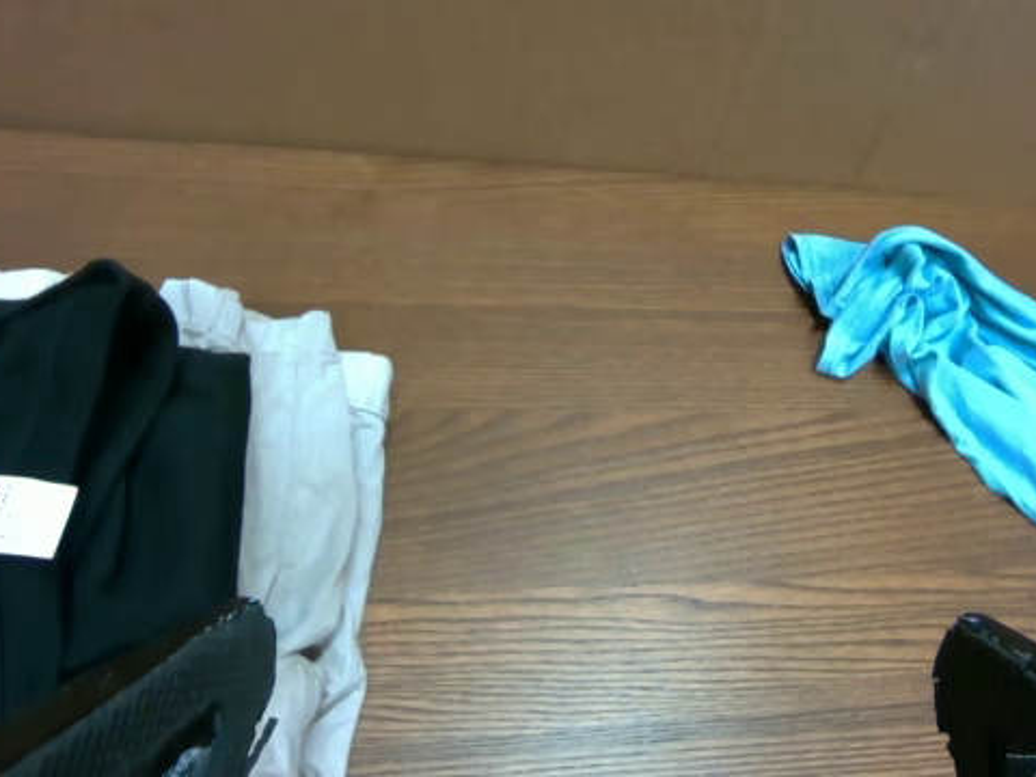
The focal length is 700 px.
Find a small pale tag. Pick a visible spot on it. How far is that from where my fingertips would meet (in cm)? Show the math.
Where the fingertips would meet: pixel (603, 638), depth ≈ 9.5 cm
Small pale tag: pixel (11, 510), depth ≈ 23.6 cm
Forward = object depth − fingertip depth = 23.6 − 9.5 = 14.1 cm
Right of the fingertips ≈ -20.3 cm
Down from the fingertips ≈ 0.7 cm
Distance = √(forward² + right² + down²) = √(14.1² + (-20.3)² + 0.7²) = 24.7 cm
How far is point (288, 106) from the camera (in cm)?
54.3
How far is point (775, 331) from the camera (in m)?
0.534
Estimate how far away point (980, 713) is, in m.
0.085
